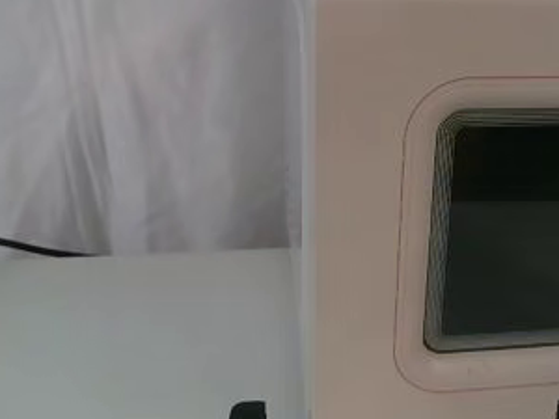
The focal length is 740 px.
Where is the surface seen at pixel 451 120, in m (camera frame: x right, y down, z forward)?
(0.073, -0.038, 0.308)

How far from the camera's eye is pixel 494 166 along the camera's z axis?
32.0cm

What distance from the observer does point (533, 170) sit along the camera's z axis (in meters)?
0.323

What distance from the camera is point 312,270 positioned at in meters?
0.338

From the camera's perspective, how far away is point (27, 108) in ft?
2.147

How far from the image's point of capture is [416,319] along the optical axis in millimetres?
349

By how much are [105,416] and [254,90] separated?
1.038ft

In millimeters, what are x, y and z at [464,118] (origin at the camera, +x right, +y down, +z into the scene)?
(79, -39, 307)

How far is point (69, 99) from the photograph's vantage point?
65.3cm

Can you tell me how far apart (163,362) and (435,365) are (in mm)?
199

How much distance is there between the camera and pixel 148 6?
62.4 centimetres

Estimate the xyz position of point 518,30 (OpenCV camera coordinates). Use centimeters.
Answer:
(9.7, -7.3, 28.9)

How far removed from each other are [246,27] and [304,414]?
0.340m

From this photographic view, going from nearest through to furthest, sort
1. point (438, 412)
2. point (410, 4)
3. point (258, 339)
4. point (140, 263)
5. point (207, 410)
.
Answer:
point (410, 4) < point (438, 412) < point (207, 410) < point (258, 339) < point (140, 263)

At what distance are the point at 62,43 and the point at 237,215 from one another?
0.213m

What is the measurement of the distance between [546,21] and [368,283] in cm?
13.9

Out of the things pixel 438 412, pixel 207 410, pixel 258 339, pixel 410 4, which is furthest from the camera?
pixel 258 339

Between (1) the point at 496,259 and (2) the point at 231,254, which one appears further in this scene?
(2) the point at 231,254

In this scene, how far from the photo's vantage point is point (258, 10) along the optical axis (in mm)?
628

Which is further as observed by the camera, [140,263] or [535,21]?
[140,263]

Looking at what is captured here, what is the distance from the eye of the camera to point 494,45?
292 mm

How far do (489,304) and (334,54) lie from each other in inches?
5.84

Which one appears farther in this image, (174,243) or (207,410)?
(174,243)
